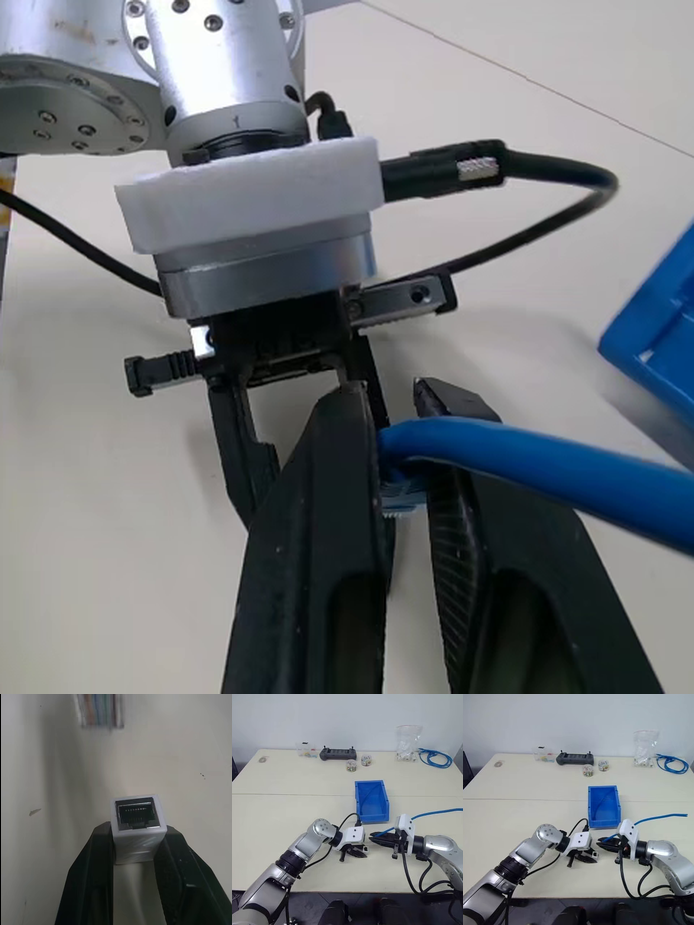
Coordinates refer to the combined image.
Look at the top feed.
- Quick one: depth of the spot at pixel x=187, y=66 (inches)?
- In this image, the depth of the spot at pixel x=187, y=66 is roughly 6.3 inches.
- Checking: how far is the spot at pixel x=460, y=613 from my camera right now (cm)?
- The distance between the lens and the spot at pixel x=460, y=613 is 6.8 centimetres.
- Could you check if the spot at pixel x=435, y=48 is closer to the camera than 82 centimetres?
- Yes
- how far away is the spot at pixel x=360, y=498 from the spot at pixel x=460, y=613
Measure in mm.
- The 3D distance between the spot at pixel x=460, y=613 and the spot at pixel x=360, y=498 comes to 19 millimetres.
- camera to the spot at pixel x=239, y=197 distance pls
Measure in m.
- From where the picture was taken, the spot at pixel x=239, y=197 is about 0.106 metres away.
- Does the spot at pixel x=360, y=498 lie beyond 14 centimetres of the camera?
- No
